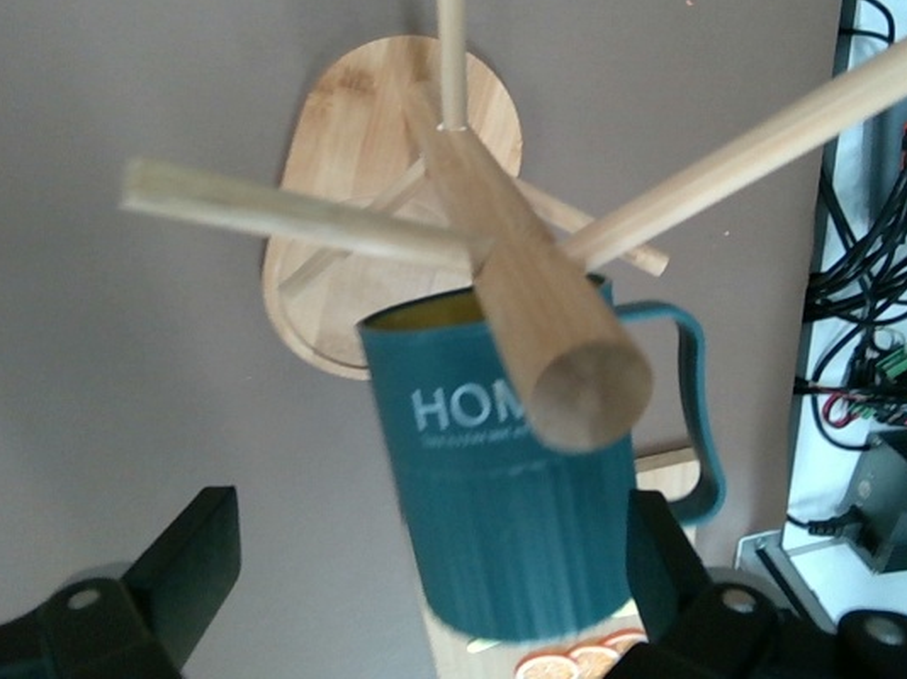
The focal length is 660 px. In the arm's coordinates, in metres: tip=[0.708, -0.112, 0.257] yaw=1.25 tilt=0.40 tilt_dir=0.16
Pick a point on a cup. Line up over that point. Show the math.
Cup: pixel (512, 508)
Going straight down, the gripper lands at: (421, 467)
Offset right in the image ≈ 0.023 m
Offset up in the image ≈ -0.008 m
Image right, in the arm's axes = (cos(yaw), sin(yaw)) = (cos(1.25), sin(1.25)) = (0.315, 0.949)
Image up, in the arm's axes = (-sin(yaw), cos(yaw)) = (-0.949, 0.315)
Move = offset right · image right + offset up · image up = 0.023 · (0.315, 0.949) + (-0.008) · (-0.949, 0.315) = (0.015, 0.019) m
New position = tip + move = (0.708, -0.112) + (0.015, 0.019) = (0.723, -0.093) m
Distance to move = √(0.015² + 0.019²) = 0.024 m
Lined up to begin with (within 0.02 m)? 0.024 ≥ 0.02, so no
